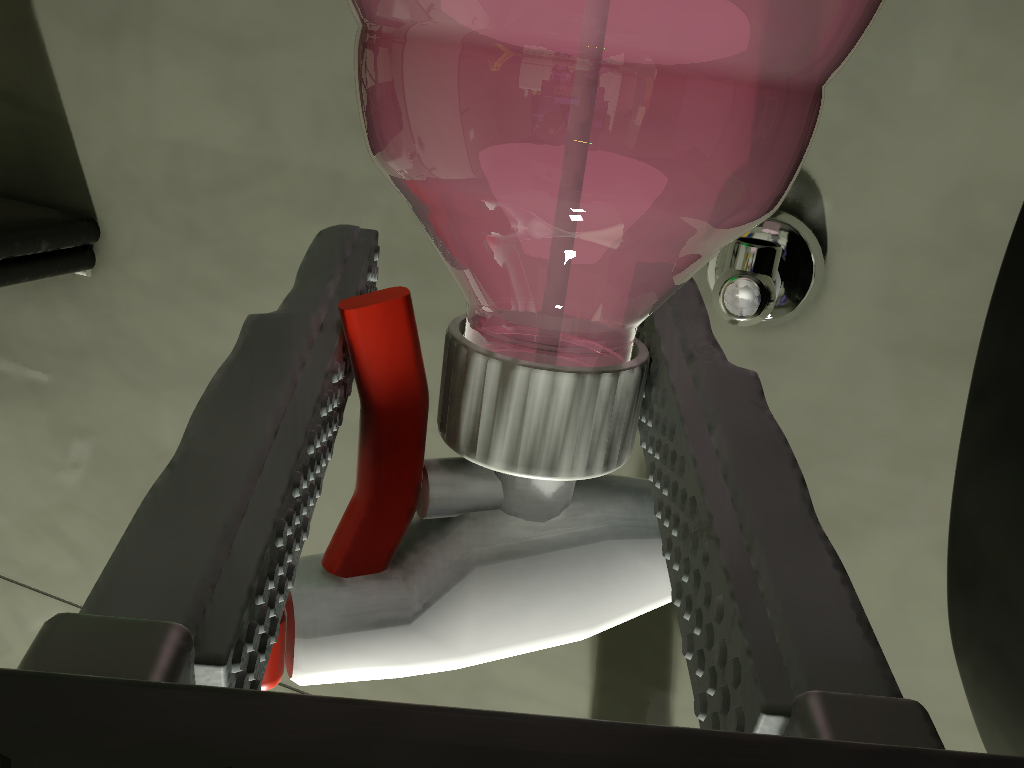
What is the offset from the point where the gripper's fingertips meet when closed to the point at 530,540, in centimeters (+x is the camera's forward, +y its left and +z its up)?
(-2.5, -0.5, -4.4)

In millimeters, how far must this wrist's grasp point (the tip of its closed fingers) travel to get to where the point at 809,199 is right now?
329

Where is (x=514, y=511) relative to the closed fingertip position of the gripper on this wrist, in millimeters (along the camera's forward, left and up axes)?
(-24, -2, -40)

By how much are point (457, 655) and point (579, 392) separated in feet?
0.17

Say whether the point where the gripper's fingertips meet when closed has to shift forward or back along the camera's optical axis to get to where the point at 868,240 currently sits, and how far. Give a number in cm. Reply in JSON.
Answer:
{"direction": "forward", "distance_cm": 27.7}

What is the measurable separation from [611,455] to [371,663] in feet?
0.17

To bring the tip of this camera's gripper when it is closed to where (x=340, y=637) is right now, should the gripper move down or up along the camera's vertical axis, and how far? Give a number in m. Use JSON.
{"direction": "down", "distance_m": 0.058}

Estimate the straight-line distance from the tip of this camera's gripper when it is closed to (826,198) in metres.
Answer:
0.33

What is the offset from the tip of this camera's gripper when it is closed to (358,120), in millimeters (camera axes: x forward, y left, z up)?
(356, 90, 138)

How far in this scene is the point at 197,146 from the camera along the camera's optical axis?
22.37 inches

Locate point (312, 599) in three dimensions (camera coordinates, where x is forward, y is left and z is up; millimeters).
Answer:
(135, 31, -33)

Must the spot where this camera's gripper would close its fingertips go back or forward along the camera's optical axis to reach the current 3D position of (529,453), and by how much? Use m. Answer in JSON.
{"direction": "back", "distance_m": 0.037}

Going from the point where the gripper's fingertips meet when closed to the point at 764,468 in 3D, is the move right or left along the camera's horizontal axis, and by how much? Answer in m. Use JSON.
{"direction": "right", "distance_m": 0.033}

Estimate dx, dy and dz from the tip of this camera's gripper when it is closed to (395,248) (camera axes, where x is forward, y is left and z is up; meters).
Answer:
(0.371, 0.070, 0.064)

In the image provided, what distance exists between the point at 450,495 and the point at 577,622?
0.112 feet

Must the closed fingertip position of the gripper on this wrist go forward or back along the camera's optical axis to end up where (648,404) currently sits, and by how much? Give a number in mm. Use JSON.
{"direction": "back", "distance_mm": 27}

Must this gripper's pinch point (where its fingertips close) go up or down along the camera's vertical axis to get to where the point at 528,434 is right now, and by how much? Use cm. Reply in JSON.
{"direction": "down", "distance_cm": 2.6}

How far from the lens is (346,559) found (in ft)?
0.45

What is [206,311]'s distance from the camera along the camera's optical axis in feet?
1.98

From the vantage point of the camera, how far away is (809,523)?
103mm
